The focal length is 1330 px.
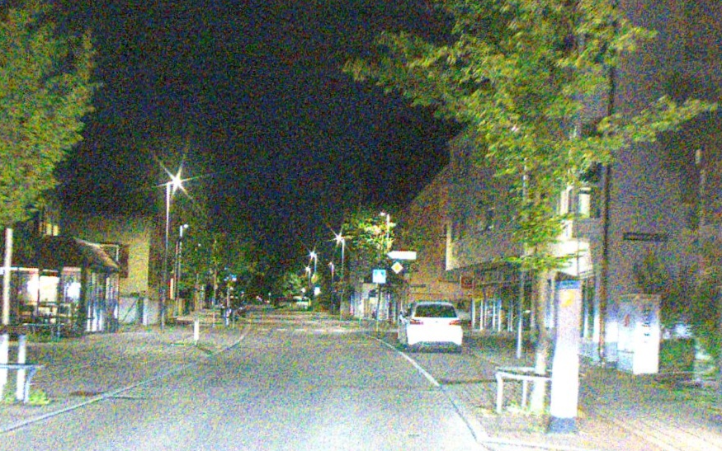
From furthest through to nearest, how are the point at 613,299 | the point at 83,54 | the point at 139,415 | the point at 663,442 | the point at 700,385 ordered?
1. the point at 613,299
2. the point at 700,385
3. the point at 83,54
4. the point at 139,415
5. the point at 663,442

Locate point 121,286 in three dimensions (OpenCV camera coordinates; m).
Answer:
(-9.99, 2.44, 55.42)

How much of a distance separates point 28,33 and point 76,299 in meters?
37.3

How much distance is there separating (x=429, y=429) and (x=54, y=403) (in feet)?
19.1

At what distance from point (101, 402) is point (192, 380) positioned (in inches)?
223

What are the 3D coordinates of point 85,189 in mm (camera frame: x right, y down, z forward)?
(-13173, -1651, 63773)

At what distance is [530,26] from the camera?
58.2ft

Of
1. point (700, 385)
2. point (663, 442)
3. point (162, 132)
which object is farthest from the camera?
point (162, 132)

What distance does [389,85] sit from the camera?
61.5ft

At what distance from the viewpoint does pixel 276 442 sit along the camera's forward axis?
49.1ft

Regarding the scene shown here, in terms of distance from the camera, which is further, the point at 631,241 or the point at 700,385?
the point at 631,241

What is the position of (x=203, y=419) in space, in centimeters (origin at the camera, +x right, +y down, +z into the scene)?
(-208, 244, 1750)

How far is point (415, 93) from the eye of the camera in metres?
18.7

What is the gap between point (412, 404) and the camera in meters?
20.3

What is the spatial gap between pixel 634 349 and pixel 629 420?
11.0m

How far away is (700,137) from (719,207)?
5179 millimetres

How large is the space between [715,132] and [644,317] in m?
3.99

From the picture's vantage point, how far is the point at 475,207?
61.5m

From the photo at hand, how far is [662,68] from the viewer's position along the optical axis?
3145cm

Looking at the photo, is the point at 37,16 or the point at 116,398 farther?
the point at 116,398

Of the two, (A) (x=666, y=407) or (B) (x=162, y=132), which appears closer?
(A) (x=666, y=407)

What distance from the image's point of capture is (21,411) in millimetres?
17791

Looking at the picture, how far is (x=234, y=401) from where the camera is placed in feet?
68.2
